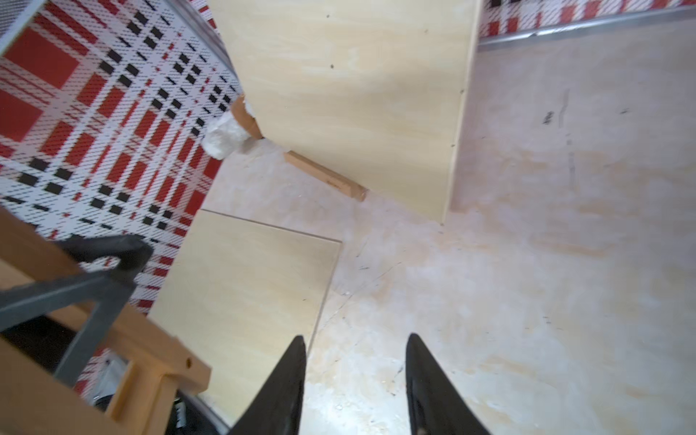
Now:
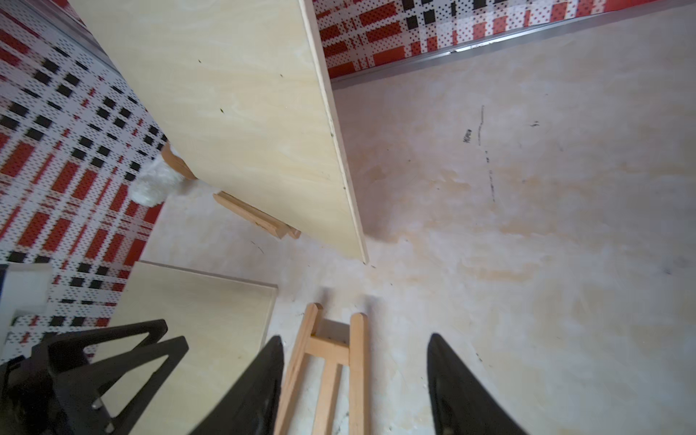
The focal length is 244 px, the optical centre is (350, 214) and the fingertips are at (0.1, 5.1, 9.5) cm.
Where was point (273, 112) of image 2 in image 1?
[398, 67]
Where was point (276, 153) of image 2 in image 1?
[381, 110]
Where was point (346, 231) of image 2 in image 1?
[435, 190]
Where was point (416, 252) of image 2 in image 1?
[487, 222]
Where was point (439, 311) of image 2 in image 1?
[508, 277]
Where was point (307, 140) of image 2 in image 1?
[429, 96]
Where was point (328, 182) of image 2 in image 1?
[435, 139]
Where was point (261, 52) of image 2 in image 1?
[412, 7]
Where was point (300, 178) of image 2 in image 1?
[401, 136]
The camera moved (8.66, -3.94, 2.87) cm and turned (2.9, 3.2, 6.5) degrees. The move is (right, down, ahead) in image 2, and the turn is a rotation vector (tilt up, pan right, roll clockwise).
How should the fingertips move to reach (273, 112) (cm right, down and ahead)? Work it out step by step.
Same point in image 1: (398, 67)
Lens distortion: small
Corrected for the turn = (398, 67) rotated by (-2.9, -3.2, -6.5) degrees = (367, 81)
Shift in x = 367 − 273 = 94 px
Pixels from centre = 367 − 350 = 17 px
Depth = (focal length × move right − pixels from centre × move ahead) / shift = (244 × 8.66 − 17 × 2.87) / 94 = (2113.04 − 48.79) / 94 = 2064.25 / 94 = 22.0 cm
Right of the camera ≈ -6.9 cm
Down from the camera ≈ -8.5 cm
From the fingertips = (right, down, depth) − fingertips = (-6.9, -8.5, 22.0) − (0.1, 5.1, 9.5) = (-7.0, -13.6, 12.5) cm
Between the fingers? no
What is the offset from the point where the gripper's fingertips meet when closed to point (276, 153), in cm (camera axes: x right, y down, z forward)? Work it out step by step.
Same point in image 1: (381, 110)
Lens distortion: small
Corrected for the turn = (381, 110) rotated by (-2.9, -3.2, -6.5) degrees = (356, 123)
Shift in x = 356 − 276 = 80 px
Pixels from centre = 356 − 350 = 6 px
Depth = (focal length × move right − pixels from centre × move ahead) / shift = (244 × 8.66 − 6 × 2.87) / 80 = (2113.04 − 17.22) / 80 = 2095.82 / 80 = 26.2 cm
Right of the camera ≈ -8.0 cm
Down from the camera ≈ -6.0 cm
From the fingertips = (right, down, depth) − fingertips = (-8.0, -6.0, 26.2) − (0.1, 5.1, 9.5) = (-8.1, -11.1, 16.7) cm
Between the fingers? no
